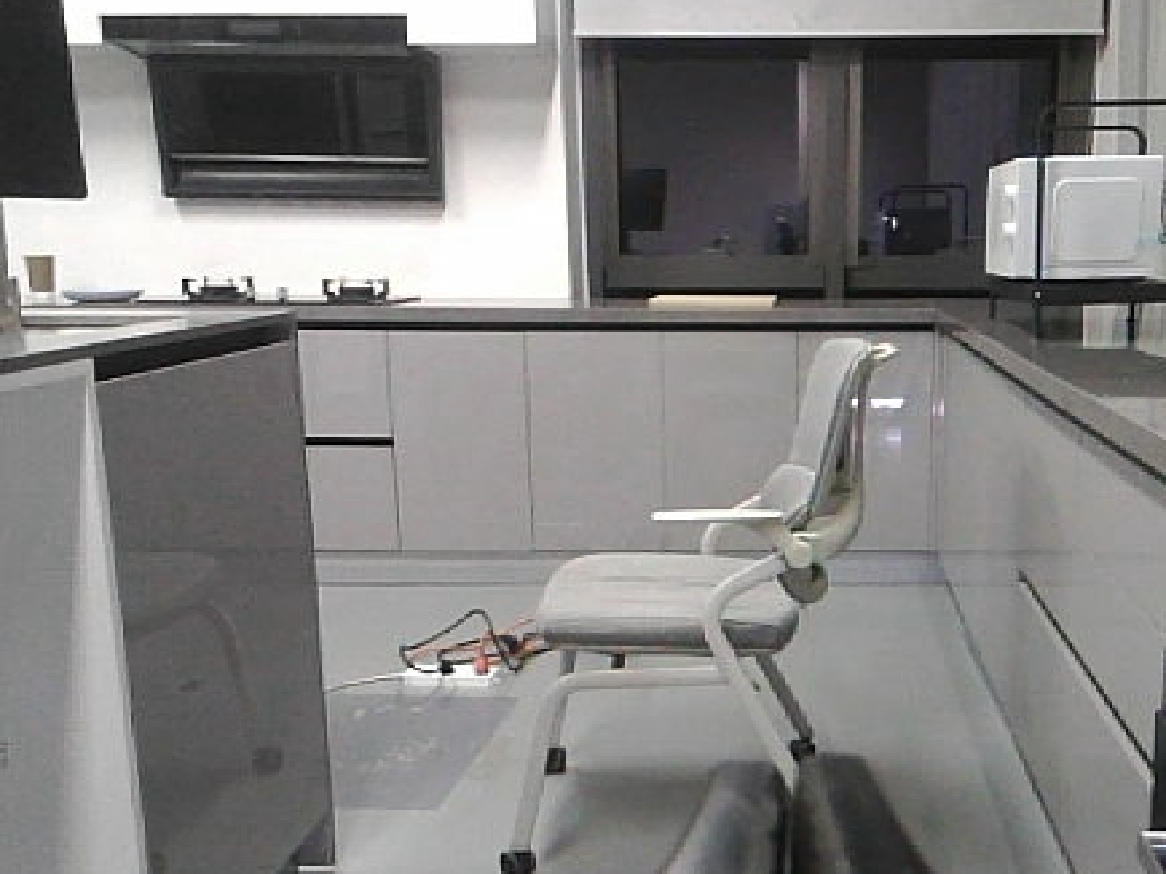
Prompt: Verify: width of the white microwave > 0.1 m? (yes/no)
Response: Yes.

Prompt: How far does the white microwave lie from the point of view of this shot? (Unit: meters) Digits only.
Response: 2.71

